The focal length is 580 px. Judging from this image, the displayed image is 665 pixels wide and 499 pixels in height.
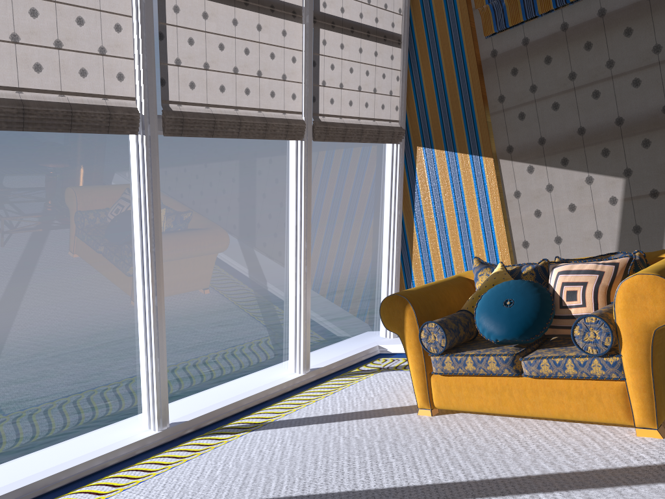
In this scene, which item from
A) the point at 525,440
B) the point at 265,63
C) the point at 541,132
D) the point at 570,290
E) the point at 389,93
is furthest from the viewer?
the point at 389,93

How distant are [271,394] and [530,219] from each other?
2.84 m

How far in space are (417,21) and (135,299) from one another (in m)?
22.2

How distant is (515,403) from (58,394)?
24.1m

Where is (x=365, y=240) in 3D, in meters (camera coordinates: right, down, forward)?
(1.14, -0.84, 31.28)

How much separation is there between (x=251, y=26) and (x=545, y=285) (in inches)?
113

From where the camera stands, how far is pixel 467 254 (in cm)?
578

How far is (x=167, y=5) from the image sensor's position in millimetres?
3856

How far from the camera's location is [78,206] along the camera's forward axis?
24.2m

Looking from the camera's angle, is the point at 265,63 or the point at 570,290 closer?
the point at 570,290

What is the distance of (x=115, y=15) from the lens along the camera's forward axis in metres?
3.60

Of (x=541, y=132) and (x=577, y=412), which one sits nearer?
(x=577, y=412)

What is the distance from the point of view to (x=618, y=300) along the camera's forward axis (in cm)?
286

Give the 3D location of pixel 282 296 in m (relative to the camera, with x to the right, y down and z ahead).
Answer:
(-3.14, 2.07, 29.12)

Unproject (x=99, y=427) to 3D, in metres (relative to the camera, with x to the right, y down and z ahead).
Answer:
(-10.45, 7.29, 24.49)

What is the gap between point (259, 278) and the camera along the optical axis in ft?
93.5

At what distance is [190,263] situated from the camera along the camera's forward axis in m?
26.8

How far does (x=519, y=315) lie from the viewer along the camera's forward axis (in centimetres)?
333

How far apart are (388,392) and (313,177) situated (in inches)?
1029

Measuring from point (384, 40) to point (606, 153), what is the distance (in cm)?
234

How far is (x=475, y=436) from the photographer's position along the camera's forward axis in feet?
10.7

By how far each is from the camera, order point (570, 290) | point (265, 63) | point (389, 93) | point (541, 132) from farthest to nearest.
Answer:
point (389, 93) > point (541, 132) > point (265, 63) > point (570, 290)

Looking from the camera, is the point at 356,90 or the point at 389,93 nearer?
the point at 356,90
